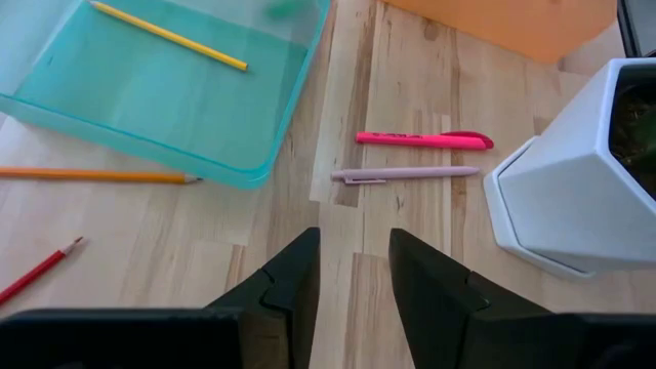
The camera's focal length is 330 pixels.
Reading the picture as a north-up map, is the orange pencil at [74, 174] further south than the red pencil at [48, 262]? no
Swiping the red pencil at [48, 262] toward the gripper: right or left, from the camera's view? right
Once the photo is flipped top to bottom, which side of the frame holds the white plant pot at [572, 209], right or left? right
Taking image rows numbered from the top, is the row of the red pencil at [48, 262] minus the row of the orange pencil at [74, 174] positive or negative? positive
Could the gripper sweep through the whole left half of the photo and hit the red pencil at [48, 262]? yes
